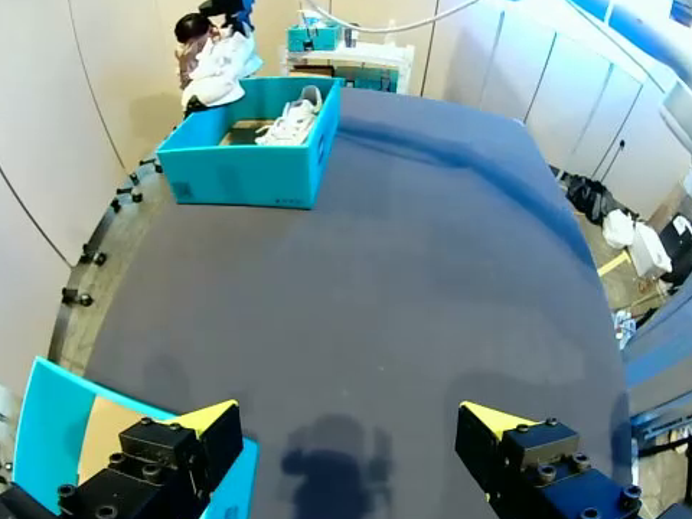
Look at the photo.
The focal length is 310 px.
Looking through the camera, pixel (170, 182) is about 52.9 centimetres away.
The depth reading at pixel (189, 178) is 52.0 centimetres.
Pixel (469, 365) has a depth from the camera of 39.5 centimetres.
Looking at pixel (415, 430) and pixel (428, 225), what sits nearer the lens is pixel (415, 430).
